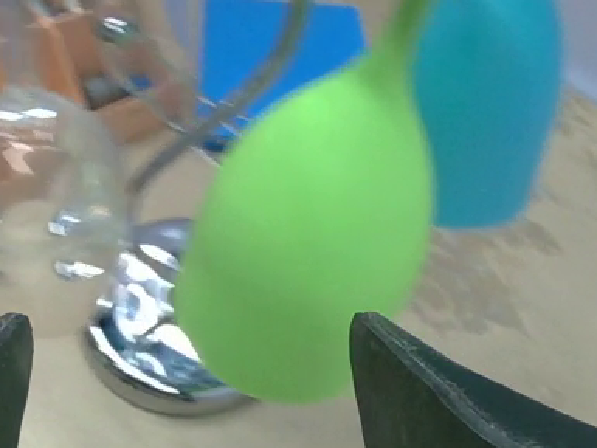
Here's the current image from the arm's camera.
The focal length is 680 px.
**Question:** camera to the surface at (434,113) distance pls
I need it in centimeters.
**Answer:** 25.8 cm.

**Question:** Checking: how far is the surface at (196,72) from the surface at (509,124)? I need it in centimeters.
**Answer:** 40.0 cm.

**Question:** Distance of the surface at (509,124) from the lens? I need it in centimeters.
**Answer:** 26.8 cm.

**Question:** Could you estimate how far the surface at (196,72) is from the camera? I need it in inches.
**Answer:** 24.2 in.

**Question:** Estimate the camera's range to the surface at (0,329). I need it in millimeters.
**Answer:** 123 mm.

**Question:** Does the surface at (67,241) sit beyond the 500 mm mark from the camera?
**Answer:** No.

